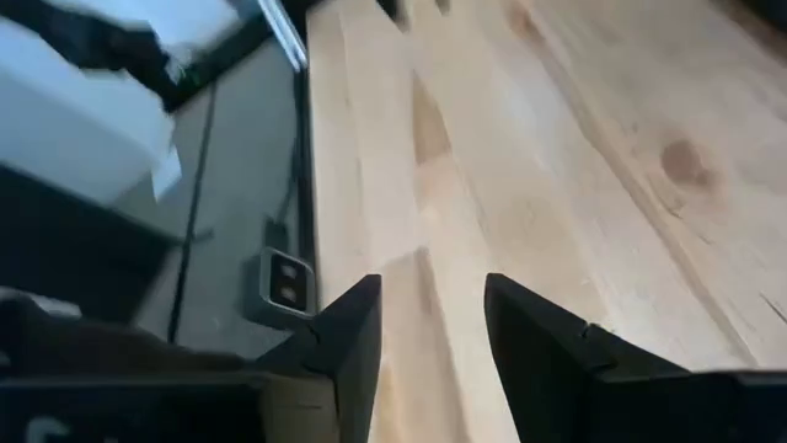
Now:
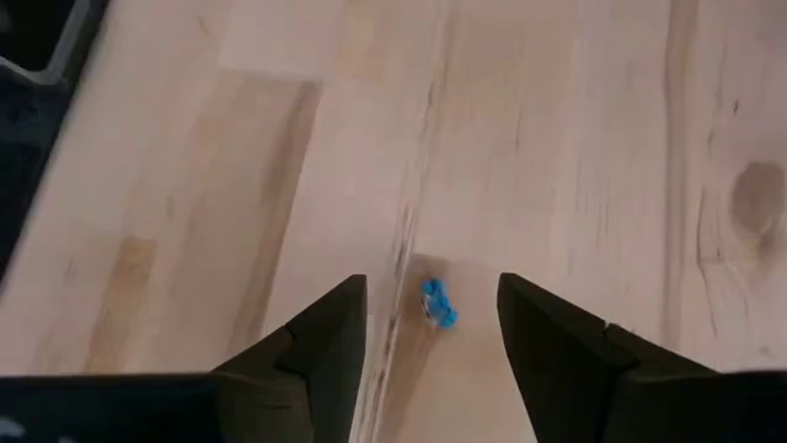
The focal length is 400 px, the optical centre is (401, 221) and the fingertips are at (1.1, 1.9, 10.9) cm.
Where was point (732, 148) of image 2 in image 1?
[648, 147]
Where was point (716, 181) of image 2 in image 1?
[650, 167]
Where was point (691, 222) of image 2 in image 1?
[650, 193]
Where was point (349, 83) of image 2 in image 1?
[437, 238]
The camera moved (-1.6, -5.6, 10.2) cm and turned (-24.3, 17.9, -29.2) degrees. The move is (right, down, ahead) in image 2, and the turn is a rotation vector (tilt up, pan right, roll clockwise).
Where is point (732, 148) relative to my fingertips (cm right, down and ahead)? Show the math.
Match in image 1: (648, 147)
Lens distortion: small
With the camera's turn undone = (648, 147) rotated by (24.3, -17.9, 29.2) degrees = (564, 83)
Parallax in x = 564 - 732 = -168 px
Pixels from centre = 564 - 401 = 163 px
Depth = (focal length * move right - pixels from centre * move ahead) / parallax = (400 * (-1.6) - 163 * 10.2) / (-168) = (-640 - 1662.6) / (-168) = -2302.6 / (-168) = 13.7 cm
Right of the camera: about 11.5 cm
Down from the camera: about -2.6 cm
Offset = (right, down, depth) - fingertips = (11.5, -2.6, 13.7) - (1.1, 1.9, 10.9) = (10.4, -4.5, 2.8) cm
Between the fingers? no
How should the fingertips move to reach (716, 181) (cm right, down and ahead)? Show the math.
Match in image 1: (650, 167)
Lens distortion: small
With the camera's turn undone = (650, 167) rotated by (24.3, -17.9, 29.2) degrees = (553, 101)
Parallax in x = 553 - 716 = -163 px
Pixels from centre = 553 - 401 = 152 px
Depth = (focal length * move right - pixels from centre * move ahead) / parallax = (400 * (-1.6) - 152 * 10.2) / (-163) = (-640 - 1550.4) / (-163) = -2190.4 / (-163) = 13.4 cm
Right of the camera: about 10.7 cm
Down from the camera: about -1.4 cm
Offset = (right, down, depth) - fingertips = (10.7, -1.4, 13.4) - (1.1, 1.9, 10.9) = (9.6, -3.3, 2.5) cm
Between the fingers? no
